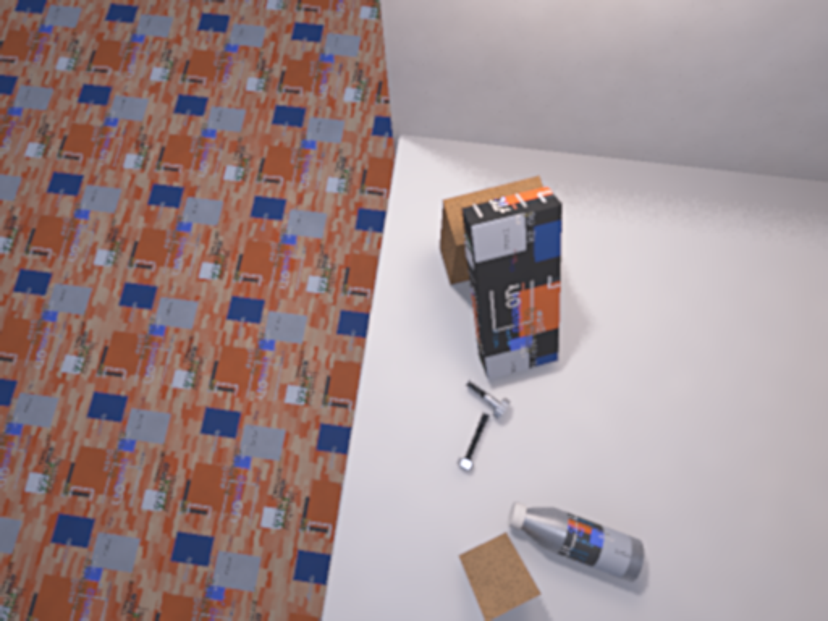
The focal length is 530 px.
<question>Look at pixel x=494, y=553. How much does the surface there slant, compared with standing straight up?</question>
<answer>31°</answer>
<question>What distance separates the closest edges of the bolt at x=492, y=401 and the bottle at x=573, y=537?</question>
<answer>10.0 cm</answer>
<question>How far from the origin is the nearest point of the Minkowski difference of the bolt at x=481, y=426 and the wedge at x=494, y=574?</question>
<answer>8.4 cm</answer>
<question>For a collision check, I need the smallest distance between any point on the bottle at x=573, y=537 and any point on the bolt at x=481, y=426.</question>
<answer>6.2 cm</answer>
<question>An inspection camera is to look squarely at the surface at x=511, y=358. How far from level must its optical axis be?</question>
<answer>35°</answer>
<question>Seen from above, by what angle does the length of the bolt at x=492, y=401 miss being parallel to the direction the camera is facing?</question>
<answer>49°</answer>
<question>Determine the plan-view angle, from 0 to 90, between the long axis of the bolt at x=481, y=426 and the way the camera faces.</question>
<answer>28°</answer>
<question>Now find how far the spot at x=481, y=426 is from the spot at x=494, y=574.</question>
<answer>17.0 cm</answer>
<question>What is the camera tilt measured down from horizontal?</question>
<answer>75°</answer>
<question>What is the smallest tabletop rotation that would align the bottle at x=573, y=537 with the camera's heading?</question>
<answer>67°</answer>
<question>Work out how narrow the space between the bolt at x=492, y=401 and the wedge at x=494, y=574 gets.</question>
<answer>13.7 cm</answer>
